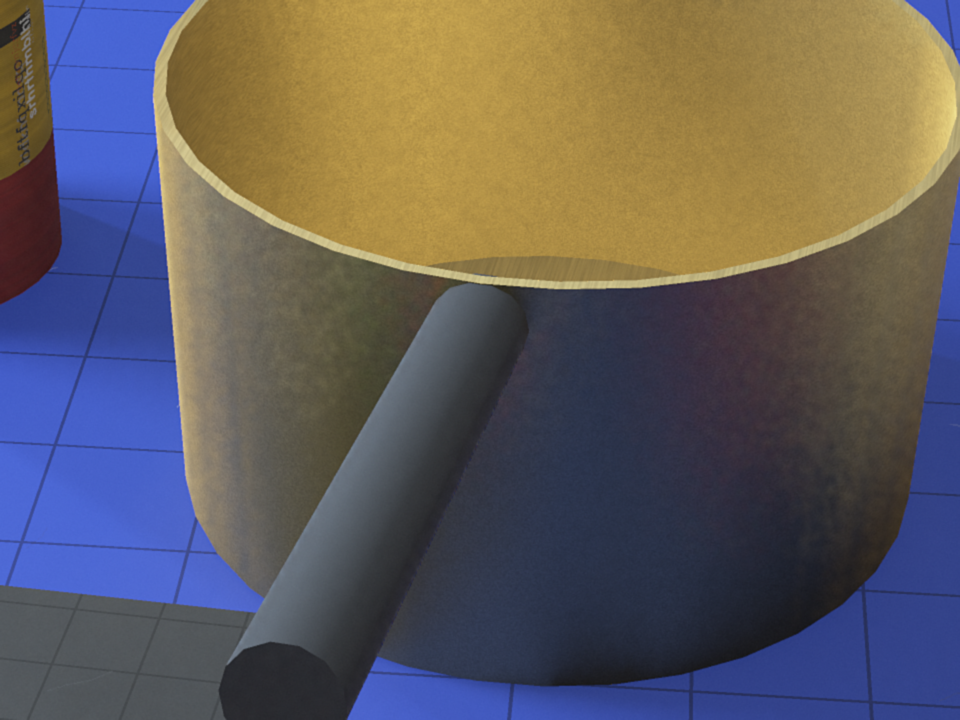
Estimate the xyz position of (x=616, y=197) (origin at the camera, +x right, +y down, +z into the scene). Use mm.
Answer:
(40, -47, 814)

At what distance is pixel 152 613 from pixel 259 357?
0.08 meters

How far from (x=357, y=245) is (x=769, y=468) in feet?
0.64

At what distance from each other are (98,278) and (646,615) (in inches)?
9.30

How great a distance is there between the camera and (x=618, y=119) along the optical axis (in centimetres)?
80.0

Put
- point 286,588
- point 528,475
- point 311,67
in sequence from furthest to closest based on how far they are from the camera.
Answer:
point 311,67, point 528,475, point 286,588

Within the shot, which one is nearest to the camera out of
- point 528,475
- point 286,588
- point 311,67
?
point 286,588

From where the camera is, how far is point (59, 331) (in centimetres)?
79.8

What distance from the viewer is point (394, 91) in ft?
2.58

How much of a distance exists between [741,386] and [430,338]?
8.7 cm

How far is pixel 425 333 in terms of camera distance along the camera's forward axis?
23.00 inches

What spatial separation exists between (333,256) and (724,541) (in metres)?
0.12

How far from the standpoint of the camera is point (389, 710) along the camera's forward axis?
66.3cm

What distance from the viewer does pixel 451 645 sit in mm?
668

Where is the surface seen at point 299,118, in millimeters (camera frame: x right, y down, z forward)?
(-50, -67, 770)

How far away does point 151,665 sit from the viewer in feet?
2.21

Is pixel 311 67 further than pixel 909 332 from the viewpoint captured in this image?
Yes

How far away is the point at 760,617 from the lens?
0.68m

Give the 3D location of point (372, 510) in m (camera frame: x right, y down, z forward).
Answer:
(-0.019, 0.027, 0.503)

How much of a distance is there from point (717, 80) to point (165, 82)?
17.6 cm

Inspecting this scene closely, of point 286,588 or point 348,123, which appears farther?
point 348,123

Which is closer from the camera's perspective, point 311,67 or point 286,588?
point 286,588

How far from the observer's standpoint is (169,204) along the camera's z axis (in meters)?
0.67
